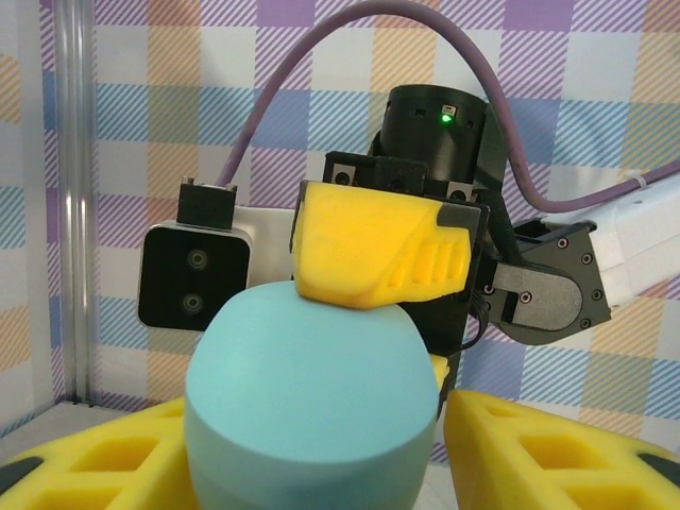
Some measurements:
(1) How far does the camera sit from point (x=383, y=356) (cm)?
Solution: 7.2 centimeters.
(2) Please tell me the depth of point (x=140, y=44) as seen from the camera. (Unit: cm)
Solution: 64.9 centimeters.
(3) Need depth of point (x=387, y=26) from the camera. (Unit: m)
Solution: 0.593 meters.
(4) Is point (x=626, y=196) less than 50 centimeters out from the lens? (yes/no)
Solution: Yes.
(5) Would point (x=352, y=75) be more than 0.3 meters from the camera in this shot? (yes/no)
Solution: Yes.
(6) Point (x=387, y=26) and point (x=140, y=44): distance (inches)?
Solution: 15.1 inches.
